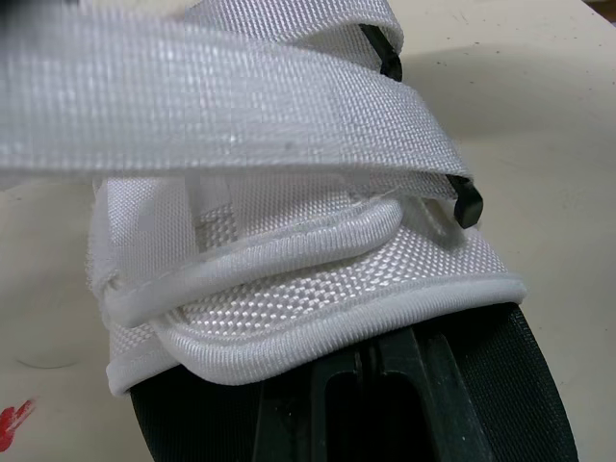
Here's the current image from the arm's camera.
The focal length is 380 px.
Report the depth value at the point at (383,211). Answer in centimeters. A rough figure will do. Tell me briefly. It's about 7 cm away.
Between the point at (590,159) and the point at (140,239), which is further from where the shot was taken? Tell me briefly. The point at (590,159), by depth.
Distance between the point at (505,218) and the point at (140,239) please
Answer in centimeters. A rough figure will do. Tell me briefly. It comes to 11 cm.
How far apart, point to point, are the point at (383,211) and the point at (178,444)? Answer in centimeters. A rough figure will do. Tell me briefly. Roughly 6 cm.
